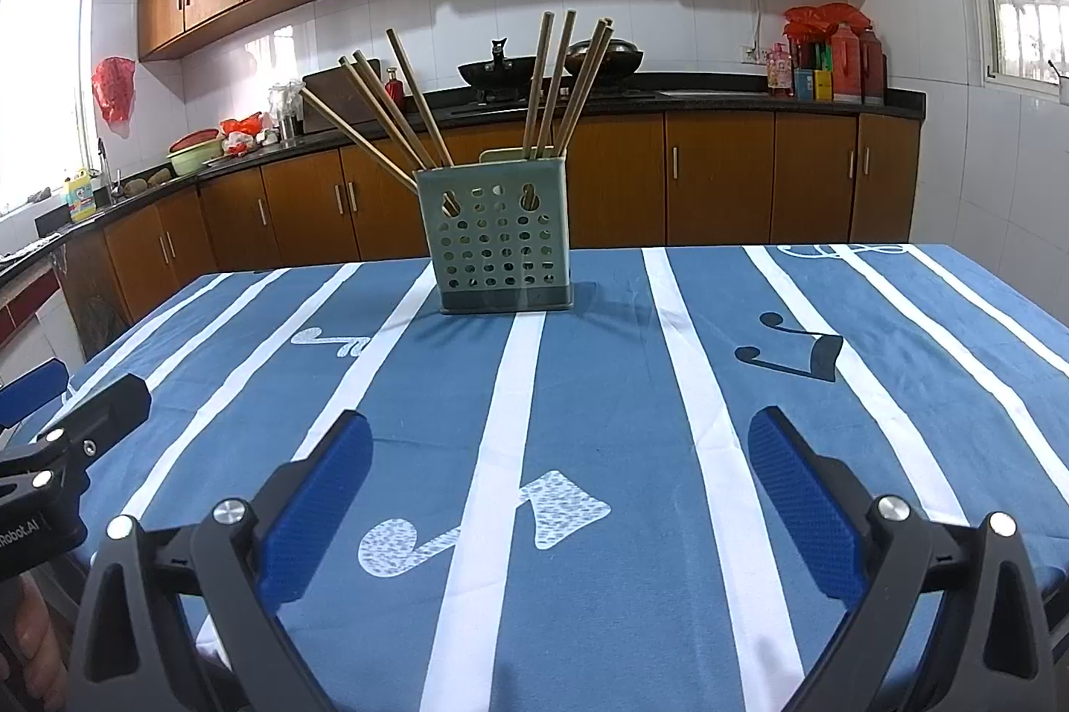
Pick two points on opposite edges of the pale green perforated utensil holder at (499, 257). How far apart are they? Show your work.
Physical size: about 12.8 cm
Opposite edges: (427, 236), (567, 227)
Size in pixels = sqrt((567 - 427)^2 + (236 - 227)^2) = 140 px
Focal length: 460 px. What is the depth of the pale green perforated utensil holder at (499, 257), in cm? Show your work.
Distance = focal length * physical size / size in pixels = 460 * 12.8 / 140 = 42.1 cm
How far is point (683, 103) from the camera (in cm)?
140.9
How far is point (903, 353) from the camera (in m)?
0.309
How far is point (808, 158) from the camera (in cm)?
147.6
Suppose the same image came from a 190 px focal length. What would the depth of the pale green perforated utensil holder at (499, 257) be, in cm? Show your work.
Distance = focal length * physical size / size in pixels = 190 * 12.8 / 140 = 17.4 cm
